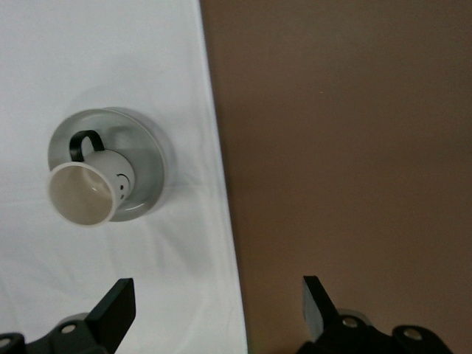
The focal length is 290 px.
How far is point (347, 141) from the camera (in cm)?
42.8
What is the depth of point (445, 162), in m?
0.432
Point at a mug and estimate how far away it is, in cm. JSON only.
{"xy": [88, 189], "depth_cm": 46.7}
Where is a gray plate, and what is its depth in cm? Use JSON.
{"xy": [150, 153], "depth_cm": 44.2}
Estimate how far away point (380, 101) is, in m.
0.406
